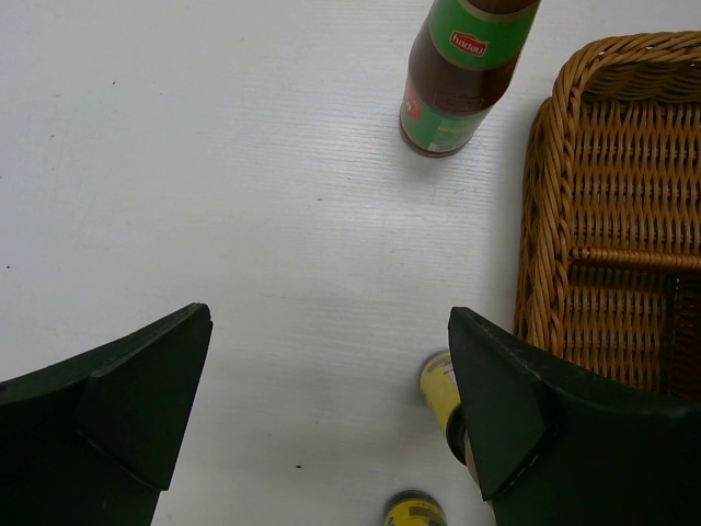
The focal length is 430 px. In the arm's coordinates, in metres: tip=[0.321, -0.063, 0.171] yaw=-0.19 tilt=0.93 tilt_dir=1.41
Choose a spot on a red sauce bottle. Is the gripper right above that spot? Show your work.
Red sauce bottle: at (468, 44)
Spot straight below the gripper: (344, 299)
Gap right in the image ≈ 0.053 m
Gap up in the image ≈ 0.104 m
Image right, in the arm's axes = (cos(yaw), sin(yaw)) = (cos(-0.19), sin(-0.19)) = (0.982, -0.189)
Image up, in the arm's axes = (-sin(yaw), cos(yaw)) = (0.189, 0.982)
Move = gap right × image right + gap up × image up = 0.053 × (0.982, -0.189) + 0.104 × (0.189, 0.982) = (0.072, 0.092) m
New position = tip + move = (0.321, -0.063) + (0.072, 0.092) = (0.393, 0.029) m
Length of the move = √(0.072² + 0.092²) = 0.117 m
Lined up (within 0.02 m)? 0.117 ≥ 0.02, so no
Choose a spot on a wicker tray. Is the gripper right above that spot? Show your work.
Wicker tray: at (609, 298)
Spot straight below the gripper: (344, 299)
Gap right in the image ≈ 0.181 m
Gap up in the image ≈ 0.001 m
Image right, in the arm's axes = (cos(yaw), sin(yaw)) = (cos(-0.19), sin(-0.19)) = (0.982, -0.189)
Image up, in the arm's axes = (-sin(yaw), cos(yaw)) = (0.189, 0.982)
Move = gap right × image right + gap up × image up = 0.181 × (0.982, -0.189) + 0.001 × (0.189, 0.982) = (0.178, -0.033) m
New position = tip + move = (0.321, -0.063) + (0.178, -0.033) = (0.499, -0.096) m
Length of the move = √(0.178² + (-0.033)²) = 0.181 m
Lined up (within 0.02 m)? 0.181 ≥ 0.02, so no
